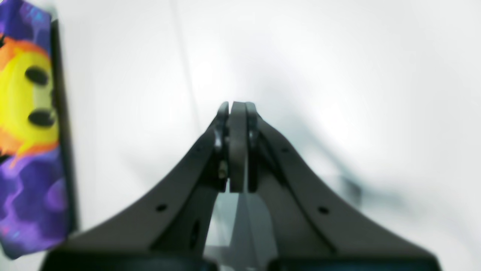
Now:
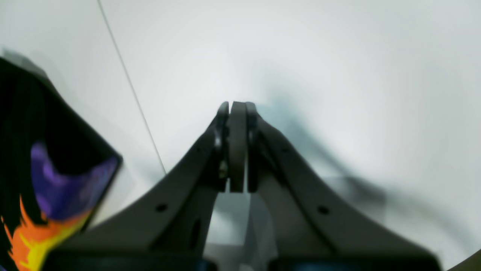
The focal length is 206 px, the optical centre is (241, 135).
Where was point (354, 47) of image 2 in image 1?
[464, 95]
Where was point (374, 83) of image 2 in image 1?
[479, 142]
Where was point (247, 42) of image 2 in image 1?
[334, 62]
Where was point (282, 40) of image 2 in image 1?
[377, 68]
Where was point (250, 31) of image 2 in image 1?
[340, 50]
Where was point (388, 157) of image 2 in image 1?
[475, 228]
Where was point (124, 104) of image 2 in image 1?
[170, 104]
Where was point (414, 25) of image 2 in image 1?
out of view
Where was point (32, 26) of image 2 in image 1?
out of view
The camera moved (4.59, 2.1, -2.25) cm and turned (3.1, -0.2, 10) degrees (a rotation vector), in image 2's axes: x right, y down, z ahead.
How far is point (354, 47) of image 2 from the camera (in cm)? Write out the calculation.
Match in image 1: (464, 95)
Lens distortion: too large to triangulate
Depth by eye ≈ 13.9 cm
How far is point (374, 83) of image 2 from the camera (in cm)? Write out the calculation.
Match in image 1: (479, 142)
Lens distortion: too large to triangulate
Depth by eye ≈ 13.6 cm
